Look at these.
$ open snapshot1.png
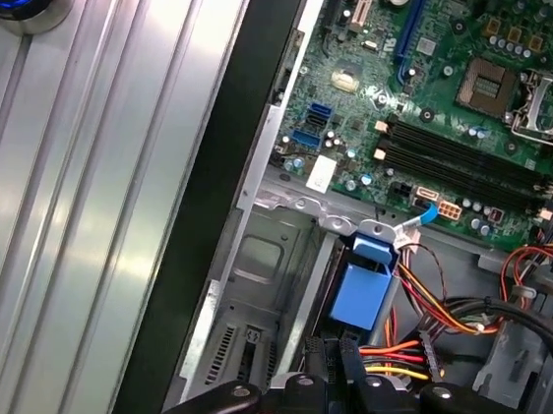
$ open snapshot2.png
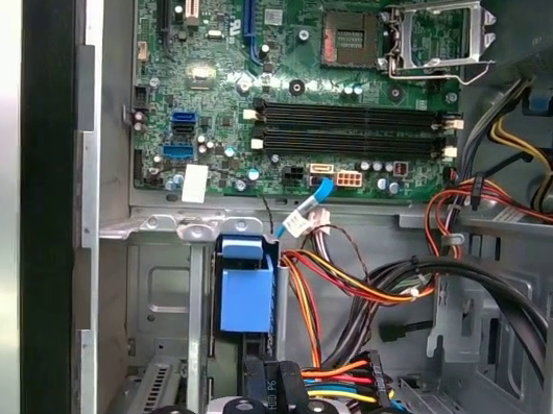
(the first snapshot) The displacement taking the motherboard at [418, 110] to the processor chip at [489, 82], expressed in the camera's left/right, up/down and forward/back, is 60 millimetres to the right, 23 millimetres up and 0 millimetres back.
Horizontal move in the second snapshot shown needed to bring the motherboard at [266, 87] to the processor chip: right.
